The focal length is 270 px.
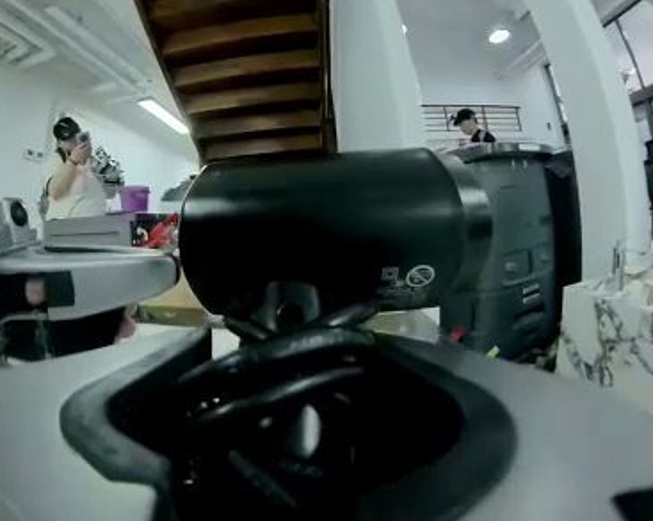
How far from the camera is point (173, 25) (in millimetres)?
1213

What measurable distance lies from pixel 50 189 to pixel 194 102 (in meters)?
1.37

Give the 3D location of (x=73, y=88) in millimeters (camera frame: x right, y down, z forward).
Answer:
(-2527, -1619, 1601)

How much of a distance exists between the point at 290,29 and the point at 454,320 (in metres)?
1.95

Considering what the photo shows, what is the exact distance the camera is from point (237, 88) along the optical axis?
181.2 centimetres

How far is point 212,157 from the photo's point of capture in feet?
7.73

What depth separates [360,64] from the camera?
3.935 feet

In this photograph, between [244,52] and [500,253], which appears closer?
[500,253]

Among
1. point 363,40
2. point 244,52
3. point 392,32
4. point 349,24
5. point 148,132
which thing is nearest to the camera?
point 392,32

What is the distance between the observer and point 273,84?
6.021 feet

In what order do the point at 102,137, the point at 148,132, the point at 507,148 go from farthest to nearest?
the point at 148,132 > the point at 102,137 > the point at 507,148

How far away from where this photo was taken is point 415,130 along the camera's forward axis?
863mm

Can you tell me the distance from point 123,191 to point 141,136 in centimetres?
270.2

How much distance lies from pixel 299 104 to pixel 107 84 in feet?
7.05

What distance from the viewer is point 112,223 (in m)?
0.78

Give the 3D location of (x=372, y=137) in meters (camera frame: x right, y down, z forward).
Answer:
(0.242, -0.596, 1.231)

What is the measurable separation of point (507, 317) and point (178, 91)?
8.467ft

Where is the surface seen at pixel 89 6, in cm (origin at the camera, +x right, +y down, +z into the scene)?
(-164.0, -171.0, 88.2)

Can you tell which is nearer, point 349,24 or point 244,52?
point 349,24

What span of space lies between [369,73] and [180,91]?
5.253 feet

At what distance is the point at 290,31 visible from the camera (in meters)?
1.36

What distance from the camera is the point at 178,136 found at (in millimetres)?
3597

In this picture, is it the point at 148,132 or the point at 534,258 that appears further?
the point at 148,132
